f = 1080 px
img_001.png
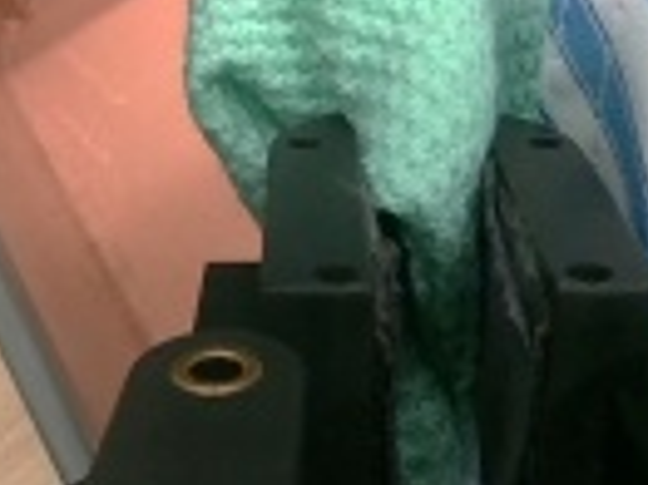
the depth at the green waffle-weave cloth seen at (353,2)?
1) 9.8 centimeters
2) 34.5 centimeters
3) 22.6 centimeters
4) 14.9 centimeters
1
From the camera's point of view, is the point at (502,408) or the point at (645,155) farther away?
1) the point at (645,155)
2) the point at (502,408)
1
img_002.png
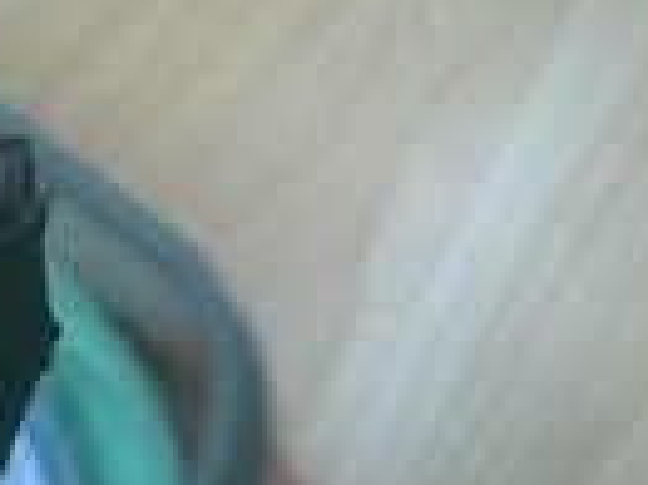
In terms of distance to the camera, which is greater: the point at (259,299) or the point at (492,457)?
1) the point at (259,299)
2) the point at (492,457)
1
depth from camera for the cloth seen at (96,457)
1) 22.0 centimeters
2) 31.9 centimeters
1
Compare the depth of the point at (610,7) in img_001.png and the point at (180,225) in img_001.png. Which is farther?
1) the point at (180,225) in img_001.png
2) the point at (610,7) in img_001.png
1
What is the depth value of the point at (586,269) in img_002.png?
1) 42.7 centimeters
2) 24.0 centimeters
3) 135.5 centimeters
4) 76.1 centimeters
2
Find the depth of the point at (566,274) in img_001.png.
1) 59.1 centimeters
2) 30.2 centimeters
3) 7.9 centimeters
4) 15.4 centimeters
3
